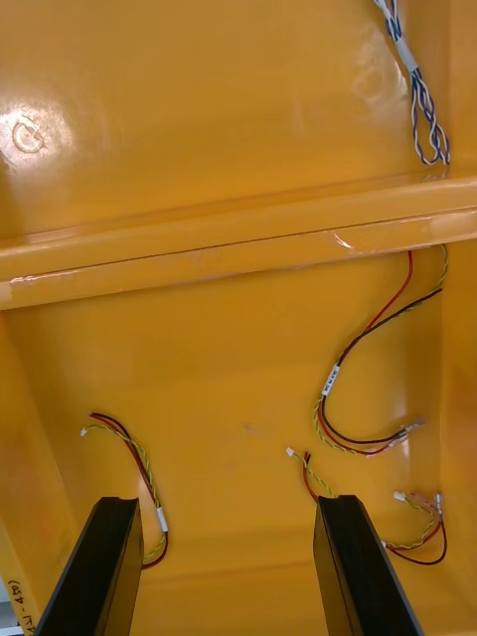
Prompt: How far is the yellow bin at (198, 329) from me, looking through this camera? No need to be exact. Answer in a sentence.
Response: Its depth is about 27 cm.

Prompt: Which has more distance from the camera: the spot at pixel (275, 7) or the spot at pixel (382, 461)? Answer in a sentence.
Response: The spot at pixel (382, 461) sits farther back.

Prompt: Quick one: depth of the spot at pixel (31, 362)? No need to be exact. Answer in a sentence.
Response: It's 28 cm away.

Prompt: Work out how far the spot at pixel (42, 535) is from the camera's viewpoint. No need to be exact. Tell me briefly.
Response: 28 cm.

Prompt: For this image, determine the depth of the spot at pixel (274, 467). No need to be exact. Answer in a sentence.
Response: It's roughly 31 cm from the lens.

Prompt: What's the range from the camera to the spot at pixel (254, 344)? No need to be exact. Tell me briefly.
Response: About 28 cm from the camera.

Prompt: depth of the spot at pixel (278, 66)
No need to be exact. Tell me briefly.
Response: Estimated at 23 cm.

